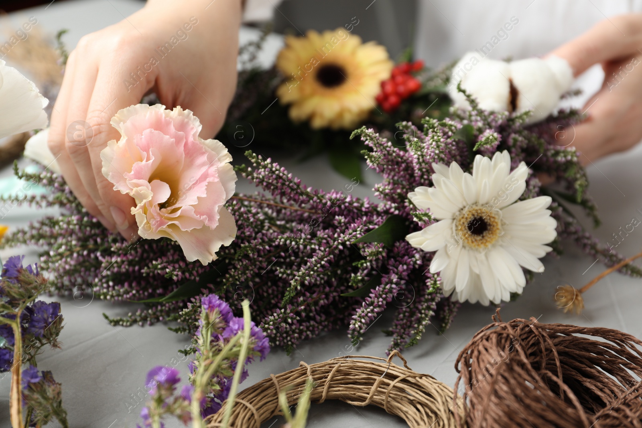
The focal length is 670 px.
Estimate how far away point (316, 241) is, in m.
0.359
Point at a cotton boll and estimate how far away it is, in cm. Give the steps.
Pixel: (518, 74)
Opposite edges: (451, 81), (569, 86)
Size in pixels = √((569 - 451)² + (86 - 81)²) = 118 px
True size ≈ 7.6 cm
Depth = focal length · true size / size in pixels = 670 · 7.6 / 118 = 43.2 cm
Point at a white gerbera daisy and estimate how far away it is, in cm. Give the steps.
Pixel: (483, 228)
Opposite edges: (475, 158), (498, 301)
Size in pixels = √((498 - 475)² + (301 - 158)²) = 145 px
True size ≈ 7.6 cm
Depth = focal length · true size / size in pixels = 670 · 7.6 / 145 = 35.1 cm
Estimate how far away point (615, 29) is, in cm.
47.6
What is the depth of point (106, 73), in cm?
34.9
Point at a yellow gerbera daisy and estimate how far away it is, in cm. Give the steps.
Pixel: (331, 77)
Opposite edges: (277, 88), (391, 69)
Size in pixels = √((391 - 277)² + (88 - 69)²) = 116 px
True size ≈ 9.2 cm
Depth = focal length · true size / size in pixels = 670 · 9.2 / 116 = 53.1 cm
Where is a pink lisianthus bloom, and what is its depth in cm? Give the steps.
Pixel: (173, 178)
Opposite edges: (127, 108), (218, 248)
Size in pixels = √((218 - 127)² + (248 - 108)²) = 167 px
True size ≈ 7.8 cm
Depth = focal length · true size / size in pixels = 670 · 7.8 / 167 = 31.3 cm
